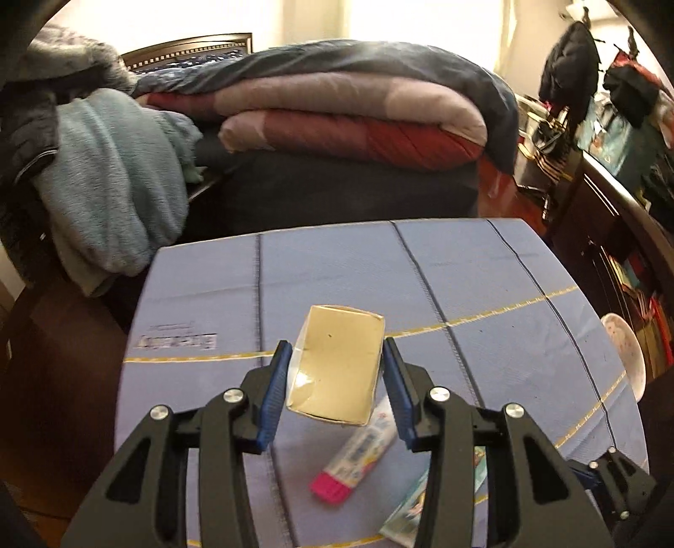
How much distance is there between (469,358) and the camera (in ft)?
0.653

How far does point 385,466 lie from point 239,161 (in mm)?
621

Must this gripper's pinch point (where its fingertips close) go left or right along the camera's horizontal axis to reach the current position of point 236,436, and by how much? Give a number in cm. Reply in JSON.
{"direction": "left", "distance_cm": 2.9}

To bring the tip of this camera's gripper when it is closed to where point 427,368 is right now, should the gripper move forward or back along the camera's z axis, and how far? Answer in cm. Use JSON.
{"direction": "forward", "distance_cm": 6.3}

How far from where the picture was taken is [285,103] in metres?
0.418

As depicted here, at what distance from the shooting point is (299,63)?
368 millimetres

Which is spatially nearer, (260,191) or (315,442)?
(315,442)

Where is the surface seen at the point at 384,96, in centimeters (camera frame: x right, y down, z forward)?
(7.7, -30.3, 34.5)

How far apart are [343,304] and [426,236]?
149mm

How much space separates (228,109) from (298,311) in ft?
1.746

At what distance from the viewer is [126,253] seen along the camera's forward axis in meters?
0.291

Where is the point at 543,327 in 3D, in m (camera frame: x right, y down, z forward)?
(0.229, 0.053, 0.218)

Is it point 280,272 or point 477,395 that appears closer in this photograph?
point 477,395

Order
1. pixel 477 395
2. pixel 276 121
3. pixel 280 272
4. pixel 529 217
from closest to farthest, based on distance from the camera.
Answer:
1. pixel 477 395
2. pixel 280 272
3. pixel 276 121
4. pixel 529 217

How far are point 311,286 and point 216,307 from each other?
0.094 meters

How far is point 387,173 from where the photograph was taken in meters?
0.438

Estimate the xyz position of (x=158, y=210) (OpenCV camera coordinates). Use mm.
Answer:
(-315, -121, 362)

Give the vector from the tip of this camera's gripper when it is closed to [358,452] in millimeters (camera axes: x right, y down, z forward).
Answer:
(13, 71, 2)

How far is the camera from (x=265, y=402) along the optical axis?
7.4 centimetres

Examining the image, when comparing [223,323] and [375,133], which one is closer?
[223,323]

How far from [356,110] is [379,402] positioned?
443 mm

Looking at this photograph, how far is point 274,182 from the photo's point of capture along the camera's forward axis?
21.19 inches

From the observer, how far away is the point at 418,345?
20.8 centimetres

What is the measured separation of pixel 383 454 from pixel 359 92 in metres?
0.486

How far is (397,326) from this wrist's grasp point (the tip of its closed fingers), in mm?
104

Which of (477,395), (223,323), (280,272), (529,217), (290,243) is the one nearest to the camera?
(477,395)

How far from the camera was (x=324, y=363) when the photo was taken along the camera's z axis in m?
0.108
